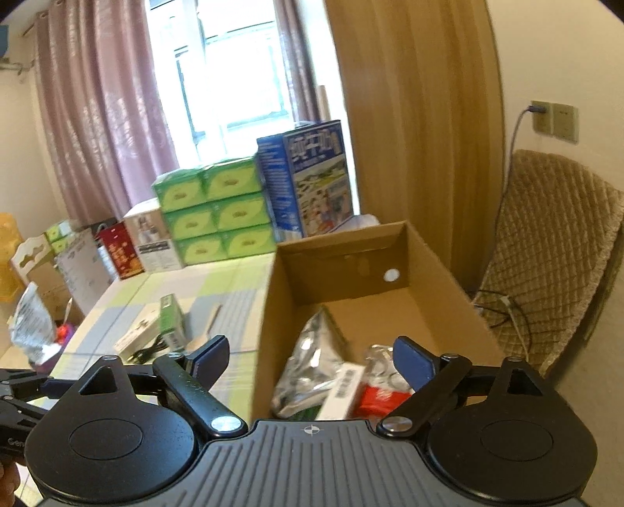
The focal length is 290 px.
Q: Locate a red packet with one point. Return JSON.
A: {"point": [374, 398]}
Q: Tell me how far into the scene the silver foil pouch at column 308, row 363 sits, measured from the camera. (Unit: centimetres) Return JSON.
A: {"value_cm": 33.4}
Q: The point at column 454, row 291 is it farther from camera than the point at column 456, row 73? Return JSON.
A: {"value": false}
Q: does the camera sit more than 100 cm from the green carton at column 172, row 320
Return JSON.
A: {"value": false}
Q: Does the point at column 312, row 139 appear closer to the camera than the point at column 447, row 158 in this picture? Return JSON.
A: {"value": true}
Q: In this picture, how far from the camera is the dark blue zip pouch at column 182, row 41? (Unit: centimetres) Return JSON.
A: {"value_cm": null}
